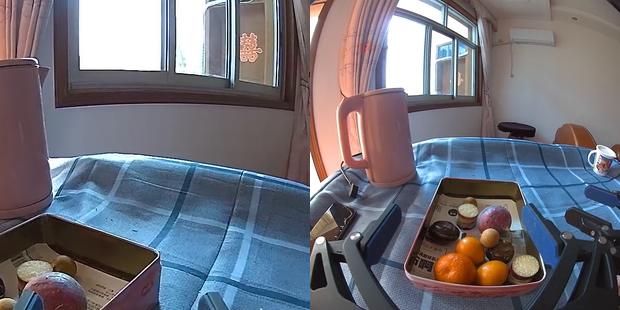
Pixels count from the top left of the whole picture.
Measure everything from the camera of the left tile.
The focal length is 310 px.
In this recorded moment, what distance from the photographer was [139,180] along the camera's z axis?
0.466 metres

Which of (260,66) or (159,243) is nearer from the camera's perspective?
(159,243)

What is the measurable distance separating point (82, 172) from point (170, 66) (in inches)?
46.41

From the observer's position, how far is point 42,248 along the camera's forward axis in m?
0.307

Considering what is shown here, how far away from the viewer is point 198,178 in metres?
0.457

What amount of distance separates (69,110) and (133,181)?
0.835 meters

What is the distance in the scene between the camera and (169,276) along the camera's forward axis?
289 millimetres

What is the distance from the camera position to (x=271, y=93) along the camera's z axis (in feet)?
7.071

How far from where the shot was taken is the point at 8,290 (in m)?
0.238

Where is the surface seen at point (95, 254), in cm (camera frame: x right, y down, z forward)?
(-5.7, 9.6, 28.2)

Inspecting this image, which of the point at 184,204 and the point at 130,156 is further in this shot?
the point at 130,156

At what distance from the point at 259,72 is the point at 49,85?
1598mm

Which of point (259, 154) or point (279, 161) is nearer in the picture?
point (259, 154)

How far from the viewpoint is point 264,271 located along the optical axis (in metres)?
0.301

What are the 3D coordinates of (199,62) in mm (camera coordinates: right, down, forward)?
(270, -554, 1748)

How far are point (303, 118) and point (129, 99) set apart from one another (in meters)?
1.534

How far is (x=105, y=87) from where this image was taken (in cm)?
132.8
